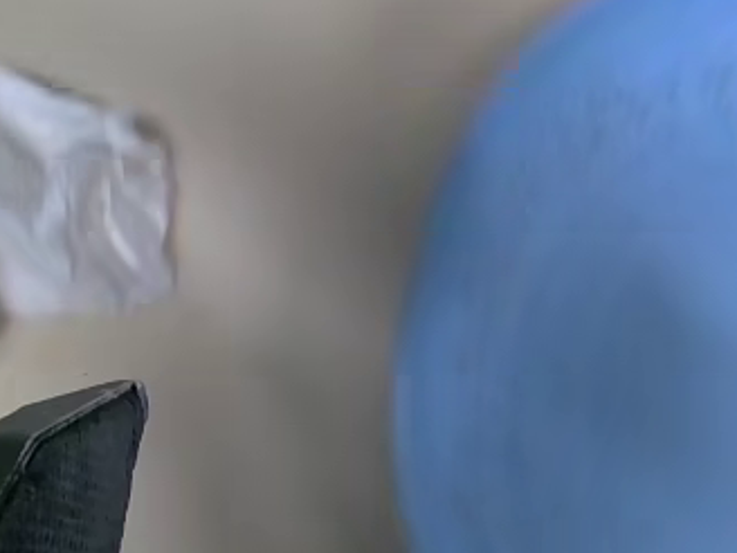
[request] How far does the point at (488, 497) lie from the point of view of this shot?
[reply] 0.140 m
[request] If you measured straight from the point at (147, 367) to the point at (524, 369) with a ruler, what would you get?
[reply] 0.062 m
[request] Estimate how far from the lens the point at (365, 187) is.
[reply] 0.160 m
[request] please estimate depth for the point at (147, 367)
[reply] 0.141 m
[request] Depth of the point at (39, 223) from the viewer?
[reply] 0.143 m
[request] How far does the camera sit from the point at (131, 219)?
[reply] 0.150 m
